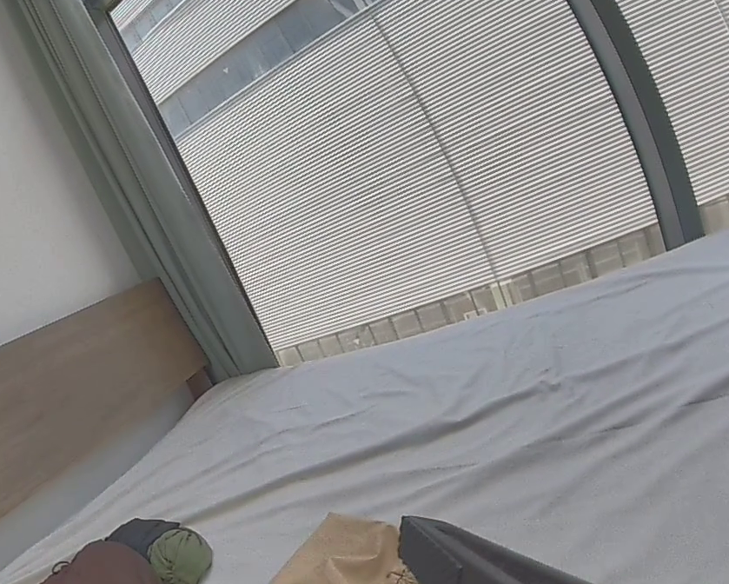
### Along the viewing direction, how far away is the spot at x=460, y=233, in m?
1.44 metres

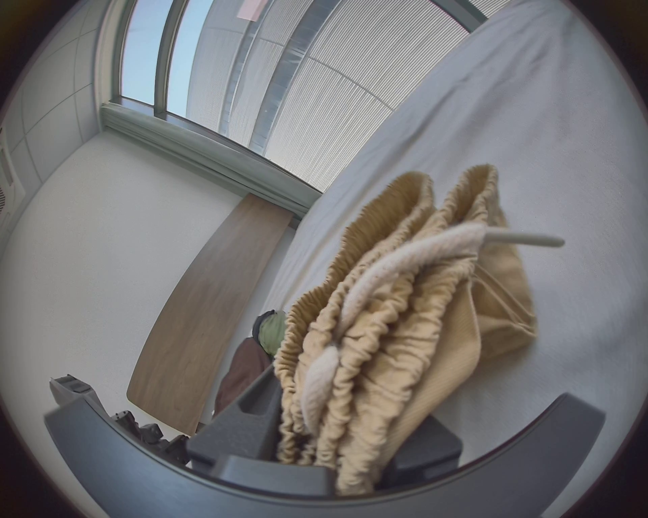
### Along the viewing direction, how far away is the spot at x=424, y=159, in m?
0.21 metres

